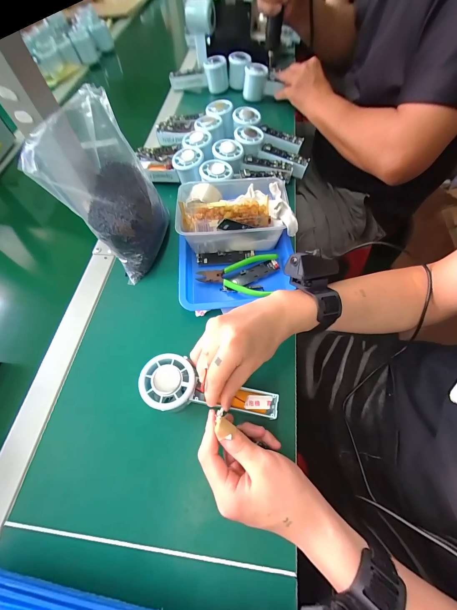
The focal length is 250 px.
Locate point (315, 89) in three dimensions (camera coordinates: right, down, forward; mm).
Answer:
(194, -481, 562)

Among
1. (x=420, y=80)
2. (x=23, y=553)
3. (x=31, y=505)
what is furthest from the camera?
(x=420, y=80)

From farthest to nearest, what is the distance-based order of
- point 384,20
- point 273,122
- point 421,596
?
1. point 273,122
2. point 384,20
3. point 421,596

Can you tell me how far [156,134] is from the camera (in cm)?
54.6

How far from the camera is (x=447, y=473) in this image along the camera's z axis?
0.255m

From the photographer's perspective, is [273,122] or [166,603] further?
[273,122]

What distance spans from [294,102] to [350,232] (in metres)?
0.342

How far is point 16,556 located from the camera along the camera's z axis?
24.3cm

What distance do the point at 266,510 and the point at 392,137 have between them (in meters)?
0.533

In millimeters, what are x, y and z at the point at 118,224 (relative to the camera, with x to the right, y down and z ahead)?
(-147, -108, 337)

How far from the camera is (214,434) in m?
0.238

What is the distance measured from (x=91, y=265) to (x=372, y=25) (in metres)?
0.795

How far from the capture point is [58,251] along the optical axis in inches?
26.74

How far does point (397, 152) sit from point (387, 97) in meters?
0.148

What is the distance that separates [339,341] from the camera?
38.9cm

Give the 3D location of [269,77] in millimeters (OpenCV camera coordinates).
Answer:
(104, -571, 634)

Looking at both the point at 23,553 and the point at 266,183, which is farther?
the point at 266,183

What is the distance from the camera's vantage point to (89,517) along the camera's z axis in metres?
0.270

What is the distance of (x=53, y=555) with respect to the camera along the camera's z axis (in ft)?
0.800

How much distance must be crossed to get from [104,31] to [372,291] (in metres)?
1.154

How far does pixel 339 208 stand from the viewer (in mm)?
650

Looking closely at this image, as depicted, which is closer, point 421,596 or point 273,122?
point 421,596

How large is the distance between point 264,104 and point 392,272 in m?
0.573
